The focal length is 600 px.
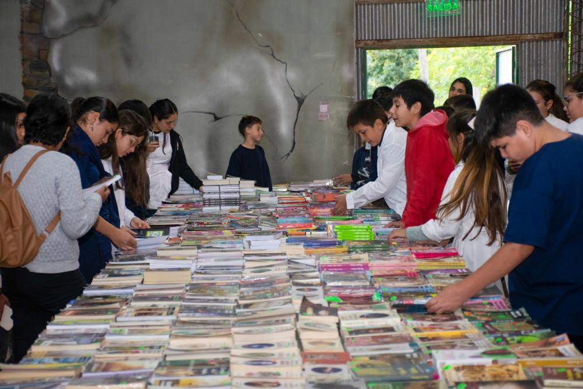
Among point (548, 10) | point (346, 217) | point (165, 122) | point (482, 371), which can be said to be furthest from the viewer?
point (548, 10)

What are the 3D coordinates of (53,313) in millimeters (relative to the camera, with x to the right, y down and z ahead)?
(-1015, 508, 2549)

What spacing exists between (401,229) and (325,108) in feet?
16.1

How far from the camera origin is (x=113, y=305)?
6.99 feet

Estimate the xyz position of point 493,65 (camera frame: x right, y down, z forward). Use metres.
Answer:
(5.71, -3.64, 16.86)

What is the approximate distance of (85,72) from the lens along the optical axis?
7.88 metres

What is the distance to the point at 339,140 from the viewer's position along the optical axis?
785cm

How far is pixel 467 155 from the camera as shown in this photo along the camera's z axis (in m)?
2.77

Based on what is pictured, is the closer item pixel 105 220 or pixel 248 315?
pixel 248 315

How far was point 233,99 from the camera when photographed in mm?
7871

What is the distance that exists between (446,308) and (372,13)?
20.5 feet

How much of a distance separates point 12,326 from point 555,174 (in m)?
2.54

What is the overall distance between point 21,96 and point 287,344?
692 centimetres

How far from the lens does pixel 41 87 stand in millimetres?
7828

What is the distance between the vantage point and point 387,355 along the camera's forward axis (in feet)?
5.43

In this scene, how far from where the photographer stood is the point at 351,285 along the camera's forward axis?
2299 millimetres

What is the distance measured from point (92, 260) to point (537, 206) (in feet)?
7.22

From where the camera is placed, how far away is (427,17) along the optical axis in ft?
24.5

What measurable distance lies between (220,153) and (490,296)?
6098 mm

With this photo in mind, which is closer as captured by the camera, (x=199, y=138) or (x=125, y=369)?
(x=125, y=369)

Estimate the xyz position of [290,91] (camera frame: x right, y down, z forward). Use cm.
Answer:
(-1, -135, 782)

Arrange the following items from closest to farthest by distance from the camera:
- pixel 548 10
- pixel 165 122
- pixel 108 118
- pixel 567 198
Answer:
pixel 567 198, pixel 108 118, pixel 165 122, pixel 548 10

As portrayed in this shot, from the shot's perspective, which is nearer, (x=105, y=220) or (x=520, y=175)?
(x=520, y=175)
